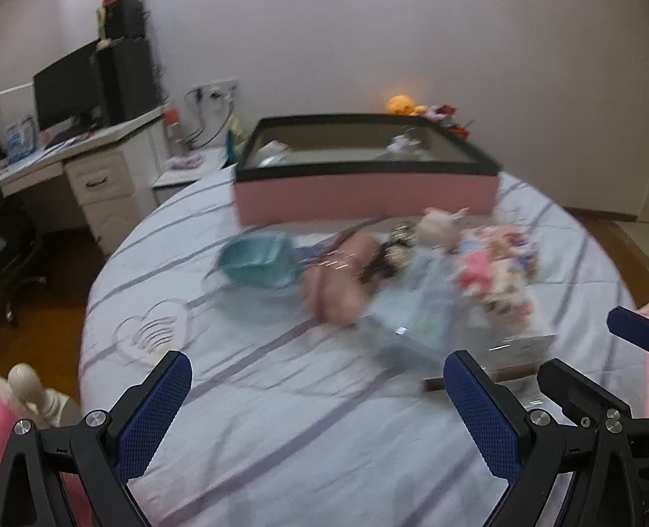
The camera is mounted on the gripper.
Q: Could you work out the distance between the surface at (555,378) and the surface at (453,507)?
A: 3 inches
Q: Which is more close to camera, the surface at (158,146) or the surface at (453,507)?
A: The surface at (453,507)
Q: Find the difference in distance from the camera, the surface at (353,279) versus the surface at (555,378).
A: 3 inches
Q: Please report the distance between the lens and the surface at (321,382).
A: 6 inches
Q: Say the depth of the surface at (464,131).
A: 47 inches
